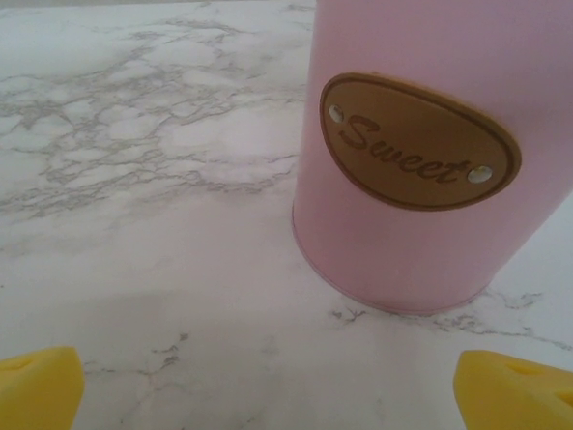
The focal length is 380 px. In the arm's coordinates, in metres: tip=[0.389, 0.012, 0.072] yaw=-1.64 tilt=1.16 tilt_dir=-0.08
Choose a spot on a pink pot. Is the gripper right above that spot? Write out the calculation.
Pink pot: at (437, 159)
Going straight down, the gripper lands at: (267, 428)
Gap right in the picture ~ 0.045 m
Gap up in the picture ~ 0.045 m
Picture right, in the arm's axes = (cos(yaw), sin(yaw)) = (cos(-1.64), sin(-1.64)) = (-0.069, -0.998)
Picture up, in the arm's axes = (-sin(yaw), cos(yaw)) = (0.998, -0.069)
Move = gap right * picture right + gap up * picture up = 0.045 * (-0.069, -0.998) + 0.045 * (0.998, -0.069) = (0.042, -0.048) m
New position = tip + move = (0.389, 0.012) + (0.042, -0.048) = (0.431, -0.036) m
Length of the move = sqrt(0.042**2 + (-0.048)**2) = 0.064 m
Lined up (within 0.02 m)? 0.064 >= 0.02, so no
